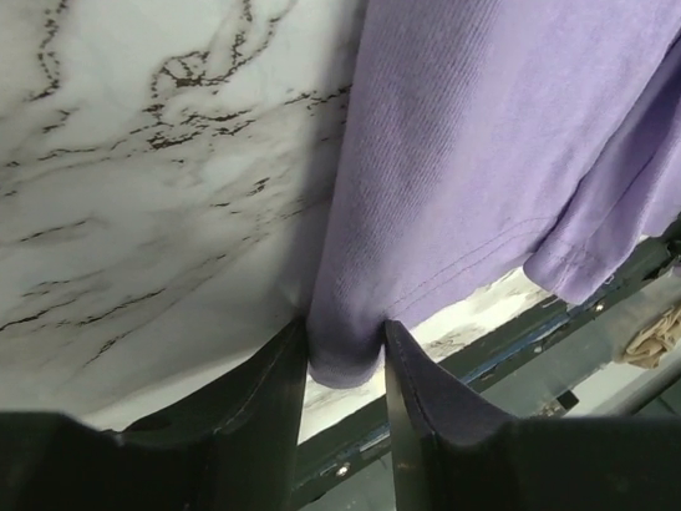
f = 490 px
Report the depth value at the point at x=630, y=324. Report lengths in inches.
Roughly 24.8 in

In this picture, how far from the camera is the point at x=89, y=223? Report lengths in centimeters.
Roughly 8.4 cm

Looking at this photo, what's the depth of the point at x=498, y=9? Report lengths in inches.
Roughly 3.0 in

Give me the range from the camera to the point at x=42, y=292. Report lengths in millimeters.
Roughly 90 mm

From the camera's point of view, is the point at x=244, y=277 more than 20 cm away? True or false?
False

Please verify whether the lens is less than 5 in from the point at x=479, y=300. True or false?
False

